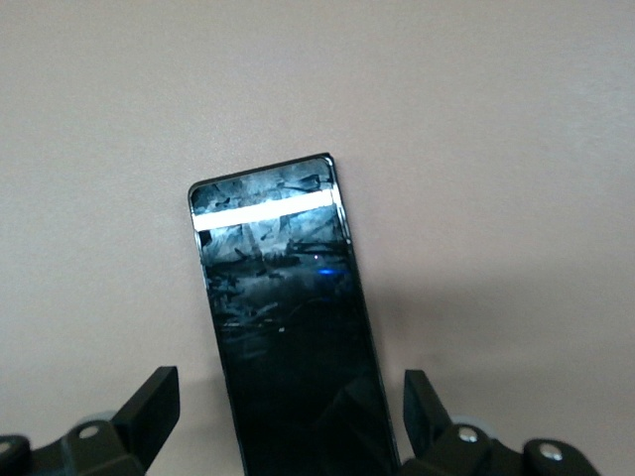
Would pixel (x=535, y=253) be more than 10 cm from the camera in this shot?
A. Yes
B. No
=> A
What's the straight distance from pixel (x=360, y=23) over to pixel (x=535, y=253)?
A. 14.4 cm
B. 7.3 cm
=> A
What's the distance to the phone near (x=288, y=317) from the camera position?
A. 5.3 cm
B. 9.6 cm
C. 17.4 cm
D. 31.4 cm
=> C
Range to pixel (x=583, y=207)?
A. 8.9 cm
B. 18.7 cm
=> B
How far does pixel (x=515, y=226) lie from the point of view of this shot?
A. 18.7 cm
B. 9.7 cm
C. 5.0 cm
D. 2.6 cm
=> A
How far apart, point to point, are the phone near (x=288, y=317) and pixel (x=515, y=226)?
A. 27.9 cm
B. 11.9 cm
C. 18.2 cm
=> B
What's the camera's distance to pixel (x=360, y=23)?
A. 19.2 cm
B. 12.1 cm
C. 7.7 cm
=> A
